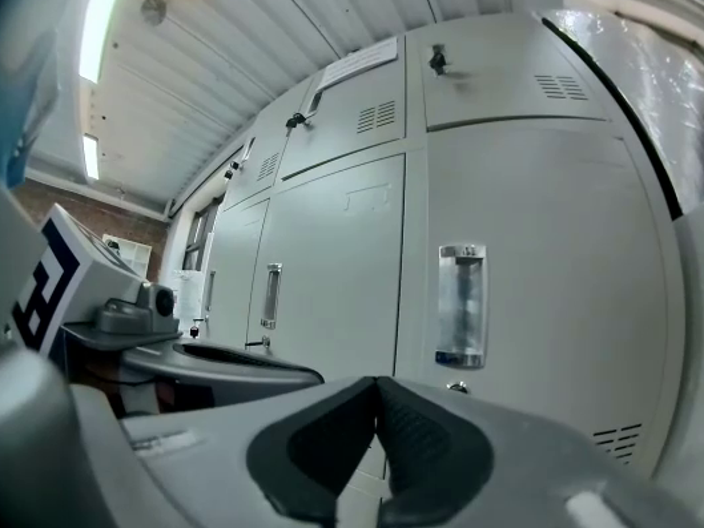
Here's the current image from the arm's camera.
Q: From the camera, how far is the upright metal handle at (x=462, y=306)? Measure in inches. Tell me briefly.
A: The camera sees the upright metal handle at (x=462, y=306) at a depth of 7.2 inches.
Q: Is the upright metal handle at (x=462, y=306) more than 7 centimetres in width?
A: no
